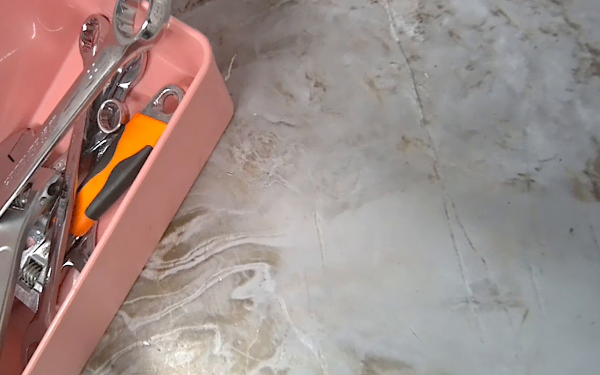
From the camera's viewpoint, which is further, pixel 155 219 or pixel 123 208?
pixel 155 219

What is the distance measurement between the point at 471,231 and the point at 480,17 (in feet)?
0.37

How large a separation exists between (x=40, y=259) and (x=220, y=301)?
0.418ft

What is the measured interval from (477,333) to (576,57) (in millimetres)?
148

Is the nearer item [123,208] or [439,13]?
[123,208]

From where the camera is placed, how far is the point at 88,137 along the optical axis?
0.862 ft

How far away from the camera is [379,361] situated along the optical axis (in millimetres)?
251

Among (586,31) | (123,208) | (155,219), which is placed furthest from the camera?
(586,31)

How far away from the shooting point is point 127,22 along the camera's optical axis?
0.617 ft

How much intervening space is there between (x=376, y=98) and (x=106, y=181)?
175mm

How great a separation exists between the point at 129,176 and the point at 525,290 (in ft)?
0.76

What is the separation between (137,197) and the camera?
0.19 m

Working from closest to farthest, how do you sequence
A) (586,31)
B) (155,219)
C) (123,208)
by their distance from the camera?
(123,208) < (155,219) < (586,31)

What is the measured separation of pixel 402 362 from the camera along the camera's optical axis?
25.0cm

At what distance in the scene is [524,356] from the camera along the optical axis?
24.5 centimetres

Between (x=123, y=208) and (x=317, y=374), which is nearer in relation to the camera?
(x=123, y=208)

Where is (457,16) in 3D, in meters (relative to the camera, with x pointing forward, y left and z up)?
(0.264, -0.088, 0.093)

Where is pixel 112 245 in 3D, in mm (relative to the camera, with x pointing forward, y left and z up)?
(197, 95, -28)

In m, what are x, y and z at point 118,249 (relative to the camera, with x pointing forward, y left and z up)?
(0.205, 0.095, -0.030)

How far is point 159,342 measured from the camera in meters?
0.27

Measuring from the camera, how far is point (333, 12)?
27.2cm

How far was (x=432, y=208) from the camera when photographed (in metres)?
0.26

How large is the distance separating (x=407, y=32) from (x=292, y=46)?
68 millimetres
